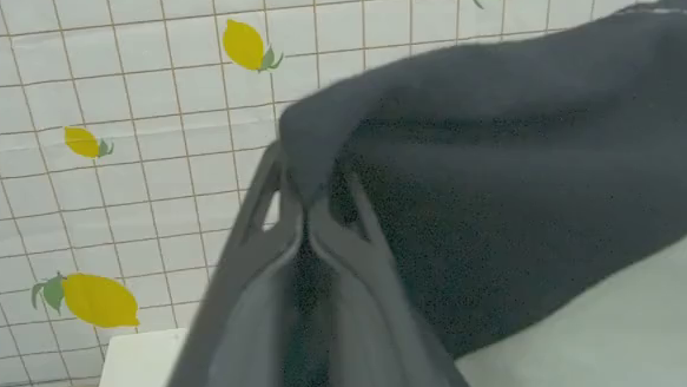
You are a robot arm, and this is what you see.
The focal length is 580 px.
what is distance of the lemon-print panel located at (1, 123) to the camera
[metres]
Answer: Close to 0.55 metres.
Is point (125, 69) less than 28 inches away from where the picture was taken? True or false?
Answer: true
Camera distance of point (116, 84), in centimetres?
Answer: 56 centimetres or so.
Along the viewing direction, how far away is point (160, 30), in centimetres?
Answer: Approximately 54 centimetres.
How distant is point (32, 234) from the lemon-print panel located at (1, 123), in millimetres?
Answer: Close to 139 millimetres.
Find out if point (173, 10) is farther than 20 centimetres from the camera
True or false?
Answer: true
